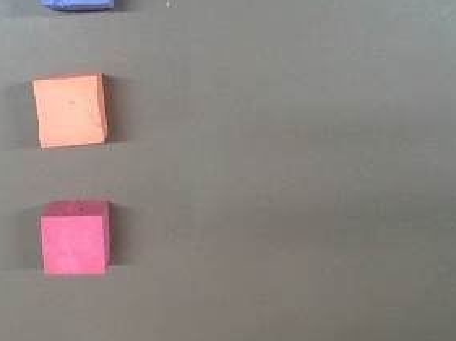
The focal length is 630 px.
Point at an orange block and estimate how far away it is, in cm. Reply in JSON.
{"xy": [72, 103], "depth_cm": 57.3}
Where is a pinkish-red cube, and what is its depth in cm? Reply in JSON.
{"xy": [75, 226], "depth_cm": 59.9}
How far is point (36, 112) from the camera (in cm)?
63.5
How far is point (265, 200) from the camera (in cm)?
65.4
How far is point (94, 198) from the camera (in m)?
0.65
